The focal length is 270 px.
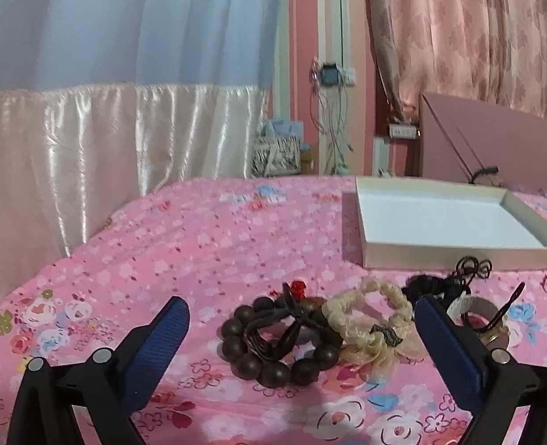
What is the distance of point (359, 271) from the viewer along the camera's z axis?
0.278 meters

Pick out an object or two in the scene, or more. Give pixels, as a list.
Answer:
- dark wooden bead bracelet [274,361]
- cream scrunchie [371,325]

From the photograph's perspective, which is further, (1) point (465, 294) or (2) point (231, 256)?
(2) point (231, 256)

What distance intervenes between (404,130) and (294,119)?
57.5 cm

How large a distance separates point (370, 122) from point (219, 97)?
85.7cm

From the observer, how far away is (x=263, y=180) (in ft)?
1.870

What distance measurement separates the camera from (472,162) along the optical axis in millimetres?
1127

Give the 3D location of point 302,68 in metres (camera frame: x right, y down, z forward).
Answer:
(0.131, -0.785, 1.246)

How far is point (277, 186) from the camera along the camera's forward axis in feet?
1.749

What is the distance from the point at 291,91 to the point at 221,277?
4.157 ft

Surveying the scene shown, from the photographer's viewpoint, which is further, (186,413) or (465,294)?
(465,294)

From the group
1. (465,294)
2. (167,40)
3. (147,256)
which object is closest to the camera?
(465,294)

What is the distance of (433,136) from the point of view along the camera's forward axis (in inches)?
45.01

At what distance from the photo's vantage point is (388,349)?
166mm

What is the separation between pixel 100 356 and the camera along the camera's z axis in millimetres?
63

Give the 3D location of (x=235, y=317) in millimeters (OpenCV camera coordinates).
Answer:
(-33, 78, 218)

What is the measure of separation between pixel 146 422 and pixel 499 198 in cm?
62.8

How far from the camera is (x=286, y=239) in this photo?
0.353m
